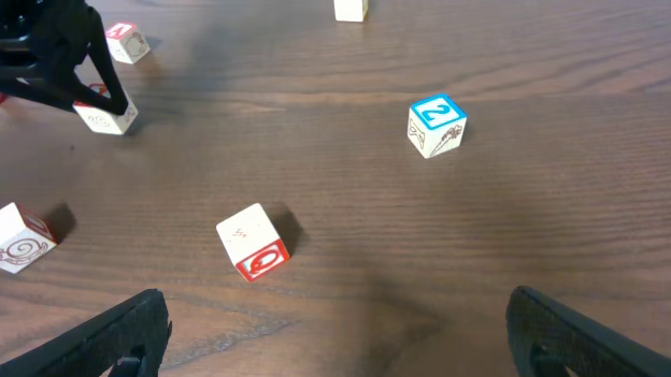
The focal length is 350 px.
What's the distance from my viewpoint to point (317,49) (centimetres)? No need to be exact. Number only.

36

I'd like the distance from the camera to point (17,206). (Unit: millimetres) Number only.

236

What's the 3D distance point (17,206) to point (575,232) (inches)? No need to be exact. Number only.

14

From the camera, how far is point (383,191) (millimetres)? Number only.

247

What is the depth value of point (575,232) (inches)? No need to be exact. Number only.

8

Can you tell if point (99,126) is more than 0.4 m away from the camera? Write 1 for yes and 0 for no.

0

